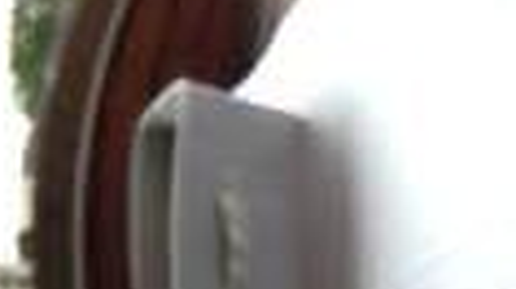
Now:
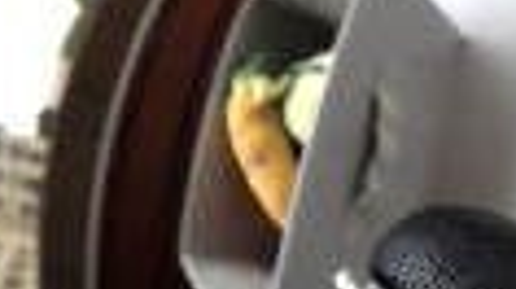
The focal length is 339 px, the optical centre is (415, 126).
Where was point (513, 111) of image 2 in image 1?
[341, 173]
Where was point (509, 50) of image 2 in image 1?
[331, 119]
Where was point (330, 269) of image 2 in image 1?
out of view
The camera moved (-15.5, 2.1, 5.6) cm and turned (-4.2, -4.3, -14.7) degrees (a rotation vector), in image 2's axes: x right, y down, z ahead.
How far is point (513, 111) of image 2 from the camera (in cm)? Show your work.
In image 1: (341, 173)
Lens distortion: small
With the camera's turn undone = (341, 173) rotated by (4.2, 4.3, 14.7) degrees = (361, 131)
Shift in x = 361 - 513 = -152 px
Pixels from centre = 361 - 415 = -54 px
Depth = (focal length × move right - pixels from centre × move ahead) / shift = (339 × (-15.5) - (-54) × 5.6) / (-152) = (-5254.5 - (-302.4)) / (-152) = -4952.1 / (-152) = 32.6 cm
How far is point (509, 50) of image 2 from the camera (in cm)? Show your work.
In image 1: (331, 119)
Lens distortion: small
With the camera's turn undone = (331, 119) rotated by (4.2, 4.3, 14.7) degrees = (364, 77)
Shift in x = 364 - 509 = -145 px
Pixels from centre = 364 - 415 = -51 px
Depth = (focal length × move right - pixels from centre × move ahead) / shift = (339 × (-15.5) - (-51) × 5.6) / (-145) = (-5254.5 - (-285.6)) / (-145) = -4968.9 / (-145) = 34.3 cm
